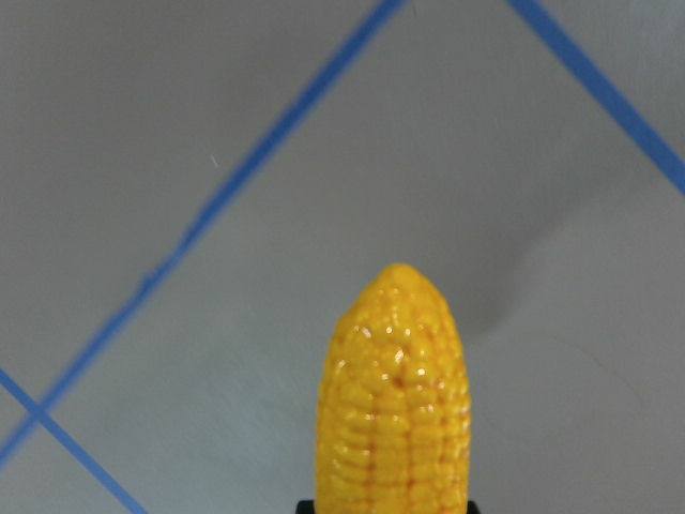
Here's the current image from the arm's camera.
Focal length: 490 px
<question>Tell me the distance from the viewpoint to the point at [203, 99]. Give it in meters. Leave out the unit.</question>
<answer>0.284</answer>
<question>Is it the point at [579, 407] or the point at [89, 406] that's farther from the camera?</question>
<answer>point at [89, 406]</answer>
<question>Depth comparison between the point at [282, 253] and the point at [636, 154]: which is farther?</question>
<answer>point at [282, 253]</answer>
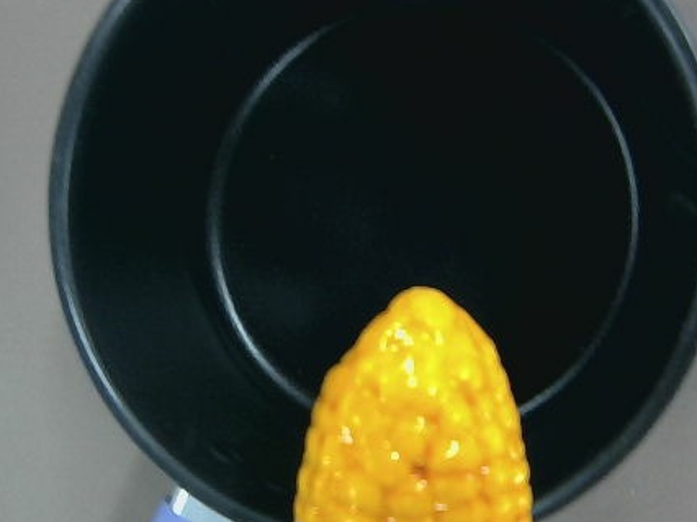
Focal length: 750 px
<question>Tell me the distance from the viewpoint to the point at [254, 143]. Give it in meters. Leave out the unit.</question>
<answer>0.281</answer>
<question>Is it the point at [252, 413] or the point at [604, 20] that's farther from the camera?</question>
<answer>point at [252, 413]</answer>
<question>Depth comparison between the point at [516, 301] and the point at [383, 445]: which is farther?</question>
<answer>point at [516, 301]</answer>
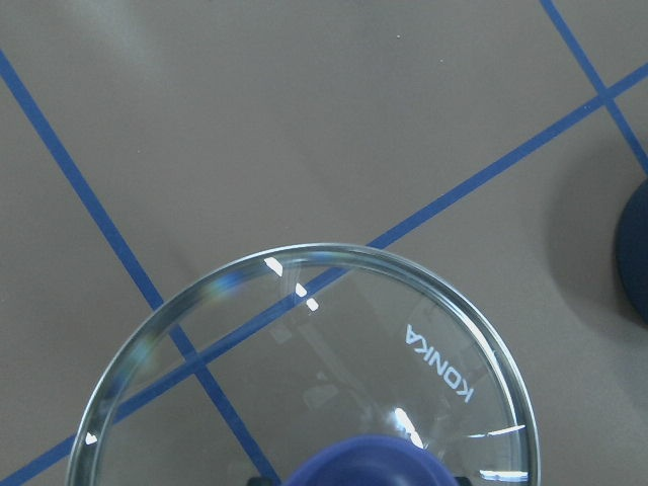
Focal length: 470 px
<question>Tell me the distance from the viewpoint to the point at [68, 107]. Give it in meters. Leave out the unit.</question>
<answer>0.341</answer>
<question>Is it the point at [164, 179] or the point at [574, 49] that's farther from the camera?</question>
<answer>point at [574, 49]</answer>
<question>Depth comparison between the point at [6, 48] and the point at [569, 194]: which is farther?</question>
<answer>point at [569, 194]</answer>
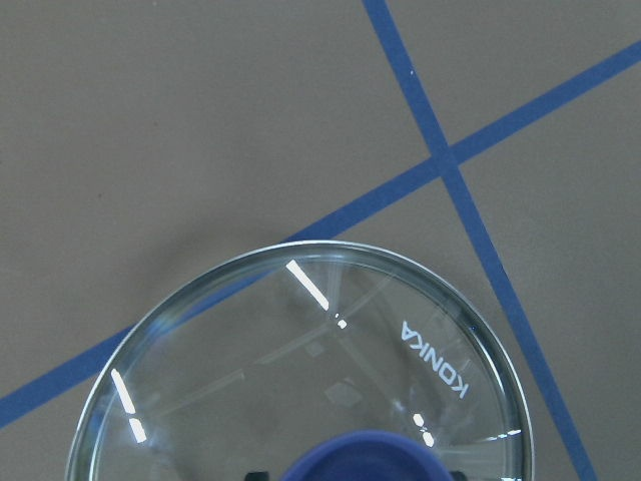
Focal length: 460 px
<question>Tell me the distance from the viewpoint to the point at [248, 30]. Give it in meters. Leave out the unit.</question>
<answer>0.194</answer>
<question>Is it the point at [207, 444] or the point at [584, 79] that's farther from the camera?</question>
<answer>point at [584, 79]</answer>
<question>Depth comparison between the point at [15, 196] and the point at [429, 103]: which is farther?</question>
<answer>point at [429, 103]</answer>
